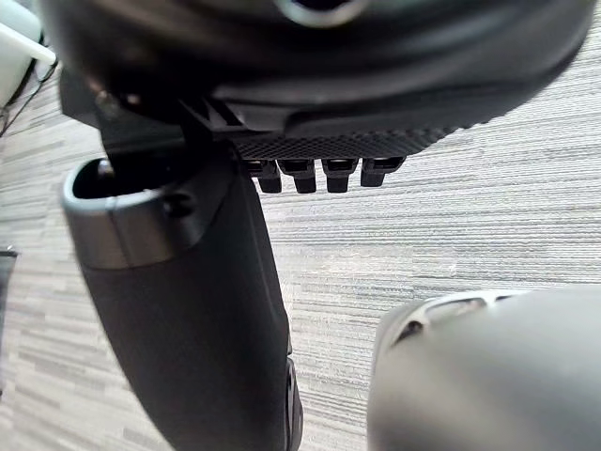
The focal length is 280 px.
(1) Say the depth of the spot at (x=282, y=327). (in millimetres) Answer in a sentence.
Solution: The estimated depth of the spot at (x=282, y=327) from the camera is 82 millimetres.
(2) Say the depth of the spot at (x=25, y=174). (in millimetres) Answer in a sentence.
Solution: The estimated depth of the spot at (x=25, y=174) from the camera is 1016 millimetres.
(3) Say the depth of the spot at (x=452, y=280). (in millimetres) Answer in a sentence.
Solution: The estimated depth of the spot at (x=452, y=280) from the camera is 512 millimetres.
